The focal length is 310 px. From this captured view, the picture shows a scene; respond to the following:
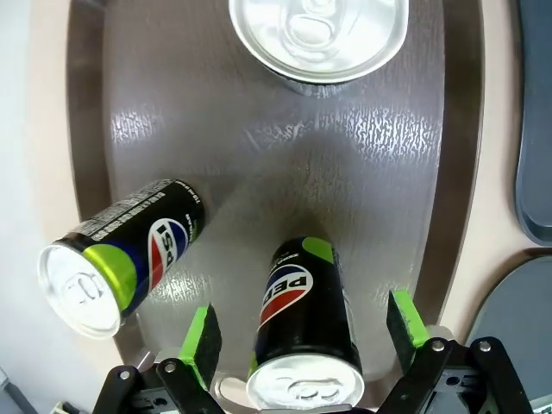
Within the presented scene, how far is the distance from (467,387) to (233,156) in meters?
0.19

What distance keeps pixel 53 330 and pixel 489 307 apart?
1.641 ft

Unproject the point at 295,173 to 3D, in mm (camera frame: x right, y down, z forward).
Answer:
(9, -33, 208)

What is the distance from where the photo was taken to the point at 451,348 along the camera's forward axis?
8.9 cm

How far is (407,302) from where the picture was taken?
0.12 metres

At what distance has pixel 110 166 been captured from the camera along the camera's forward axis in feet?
0.71

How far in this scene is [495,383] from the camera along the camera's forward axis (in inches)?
2.66

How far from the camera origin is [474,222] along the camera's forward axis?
0.21m

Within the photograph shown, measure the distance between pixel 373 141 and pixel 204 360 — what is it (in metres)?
0.16

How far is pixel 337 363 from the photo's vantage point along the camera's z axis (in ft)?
0.38

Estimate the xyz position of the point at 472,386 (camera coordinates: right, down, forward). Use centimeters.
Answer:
(6.4, 5.6, 8.2)

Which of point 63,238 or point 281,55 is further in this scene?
point 63,238

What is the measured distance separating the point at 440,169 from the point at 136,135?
0.22m

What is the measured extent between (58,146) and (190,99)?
0.14 m

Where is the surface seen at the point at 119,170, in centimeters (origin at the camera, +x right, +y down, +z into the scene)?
(-12.7, -4.1, 21.8)

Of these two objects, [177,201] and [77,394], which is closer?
[177,201]

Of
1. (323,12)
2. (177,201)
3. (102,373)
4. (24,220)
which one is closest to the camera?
(323,12)

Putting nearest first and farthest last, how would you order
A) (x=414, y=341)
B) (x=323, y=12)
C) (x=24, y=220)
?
(x=323, y=12), (x=414, y=341), (x=24, y=220)

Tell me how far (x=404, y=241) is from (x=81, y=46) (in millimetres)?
283

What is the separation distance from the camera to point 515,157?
189 mm

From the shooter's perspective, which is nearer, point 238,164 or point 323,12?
point 323,12

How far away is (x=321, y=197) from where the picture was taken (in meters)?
0.21

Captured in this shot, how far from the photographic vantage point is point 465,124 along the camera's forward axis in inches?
6.77
